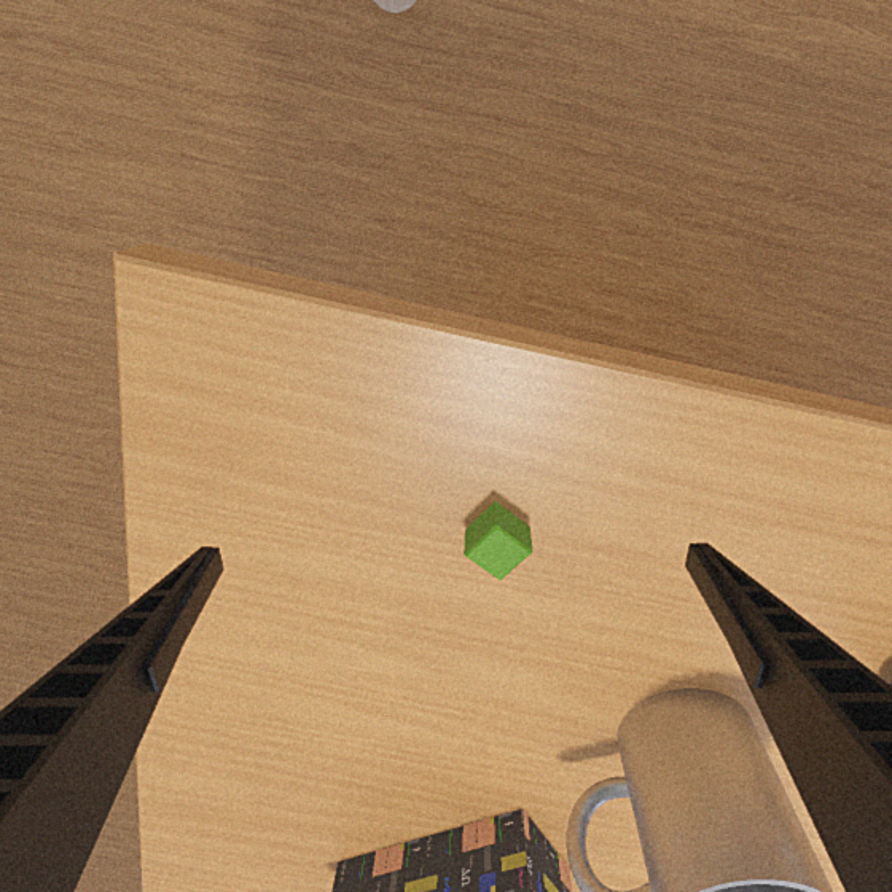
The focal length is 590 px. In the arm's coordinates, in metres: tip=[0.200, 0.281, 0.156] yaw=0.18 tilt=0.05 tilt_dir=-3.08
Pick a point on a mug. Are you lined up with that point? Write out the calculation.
Mug: at (700, 803)
Where the gripper would land: (465, 380)
Error right in the image: about 0.104 m
Error up in the image: about -0.173 m
Image right, in the arm's axes = (cos(yaw), sin(yaw)) = (cos(0.18), sin(0.18)) = (0.984, 0.179)
Image up, in the arm's axes = (-sin(yaw), cos(yaw)) = (-0.179, 0.984)
Move = error right * image right + error up * image up = 0.104 * (0.984, 0.179) + (-0.173) * (-0.179, 0.984) = (0.133, -0.152) m
Target = tip + move = (0.200, 0.281) + (0.133, -0.152) = (0.333, 0.129) m
Length of the move = sqrt(0.133^2 + (-0.152)^2) = 0.202 m
Lined up (within 0.02 m)? 0.202 >= 0.02, so no
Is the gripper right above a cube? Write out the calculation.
Cube: at (497, 540)
Where the gripper would land: (465, 380)
Error right in the image: about 0.014 m
Error up in the image: about -0.064 m
Image right, in the arm's axes = (cos(yaw), sin(yaw)) = (cos(0.18), sin(0.18)) = (0.984, 0.179)
Image up, in the arm's axes = (-sin(yaw), cos(yaw)) = (-0.179, 0.984)
Move = error right * image right + error up * image up = 0.014 * (0.984, 0.179) + (-0.064) * (-0.179, 0.984) = (0.025, -0.060) m
Target = tip + move = (0.200, 0.281) + (0.025, -0.060) = (0.225, 0.221) m
Length of the move = sqrt(0.025^2 + (-0.060)^2) = 0.065 m
Lined up (within 0.02 m)? 0.065 >= 0.02, so no
